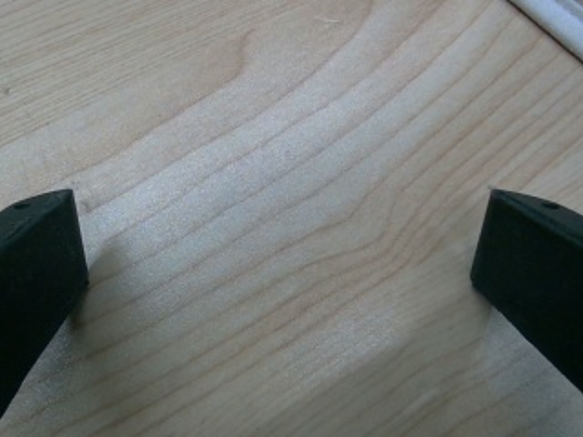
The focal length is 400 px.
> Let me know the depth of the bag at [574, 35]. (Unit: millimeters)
131 millimeters
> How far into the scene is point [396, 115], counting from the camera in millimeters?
119 millimeters
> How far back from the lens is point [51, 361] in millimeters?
85 millimeters
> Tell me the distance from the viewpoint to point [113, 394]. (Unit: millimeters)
84 millimeters
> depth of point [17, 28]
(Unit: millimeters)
117 millimeters
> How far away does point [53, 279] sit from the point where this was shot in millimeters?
70 millimeters
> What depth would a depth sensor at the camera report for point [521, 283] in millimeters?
75 millimeters
